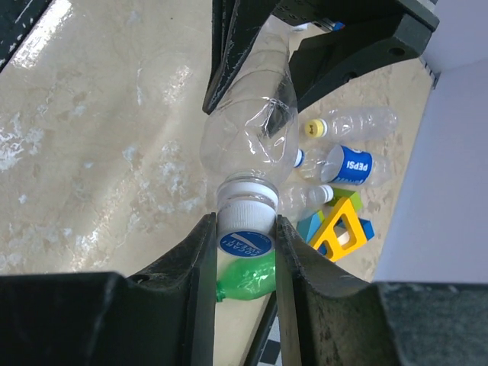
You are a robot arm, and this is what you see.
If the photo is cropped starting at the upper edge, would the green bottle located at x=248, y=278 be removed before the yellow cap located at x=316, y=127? no
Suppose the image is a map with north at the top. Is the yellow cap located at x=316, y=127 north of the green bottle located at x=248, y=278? yes
